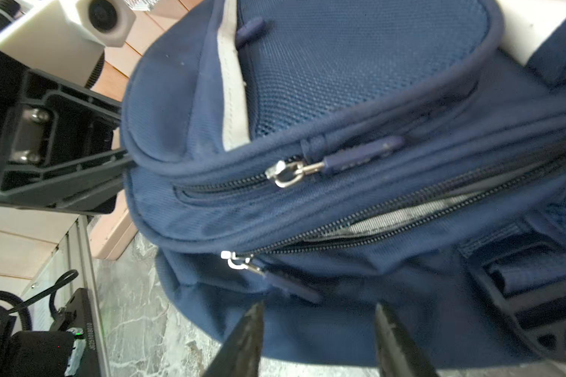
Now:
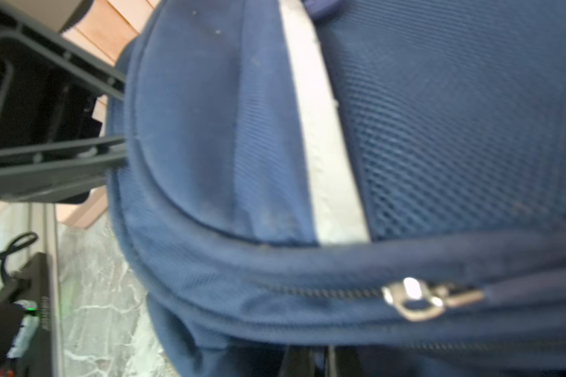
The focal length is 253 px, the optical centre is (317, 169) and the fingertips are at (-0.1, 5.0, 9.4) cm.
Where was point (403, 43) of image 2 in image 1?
[301, 41]
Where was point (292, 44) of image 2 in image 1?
[221, 57]
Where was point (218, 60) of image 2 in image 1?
[181, 80]
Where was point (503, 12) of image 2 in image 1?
[362, 5]
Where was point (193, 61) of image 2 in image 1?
[164, 84]
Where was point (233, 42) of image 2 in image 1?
[193, 67]
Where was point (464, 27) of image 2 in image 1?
[339, 21]
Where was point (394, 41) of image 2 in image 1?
[296, 40]
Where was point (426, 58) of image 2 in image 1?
[312, 46]
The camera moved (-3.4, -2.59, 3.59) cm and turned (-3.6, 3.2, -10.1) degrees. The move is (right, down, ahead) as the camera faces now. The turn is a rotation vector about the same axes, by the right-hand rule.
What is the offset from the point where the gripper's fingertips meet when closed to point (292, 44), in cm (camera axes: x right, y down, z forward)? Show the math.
Match in image 1: (221, 57)
Lens distortion: small
Corrected for the turn = (221, 57) rotated by (3.6, -3.2, 10.1) degrees = (225, 17)
Parallax in x = 225 - 292 = -67 px
Pixels from centre = 225 - 317 = -92 px
Depth = (focal length * move right - pixels from centre * move ahead) / parallax = (253 * (-3.4) - (-92) * 3.59) / (-67) = (-860.2 - (-330.28)) / (-67) = -529.92 / (-67) = 7.9 cm
Right of the camera: about -0.8 cm
Down from the camera: about -3.7 cm
From the fingertips = (right, down, depth) - fingertips = (-0.8, -3.7, 7.9) - (-0.1, 5.0, 9.4) = (-0.7, -8.7, -1.5) cm
Would the fingertips close on that exact spot? no
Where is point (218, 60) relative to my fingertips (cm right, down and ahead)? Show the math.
Match in image 1: (181, 80)
Lens distortion: small
Corrected for the turn = (181, 80) rotated by (3.6, -3.2, 10.1) degrees = (179, 33)
Parallax in x = 179 - 218 = -39 px
Pixels from centre = 179 - 317 = -138 px
Depth = (focal length * move right - pixels from centre * move ahead) / parallax = (253 * (-3.4) - (-138) * 3.59) / (-39) = (-860.2 - (-495.42)) / (-39) = -364.78 / (-39) = 9.4 cm
Right of the camera: about -3.7 cm
Down from the camera: about -3.8 cm
From the fingertips = (right, down, depth) - fingertips = (-3.7, -3.8, 9.4) - (-0.1, 5.0, 9.4) = (-3.6, -8.8, 0.0) cm
Would the fingertips close on that exact spot? no
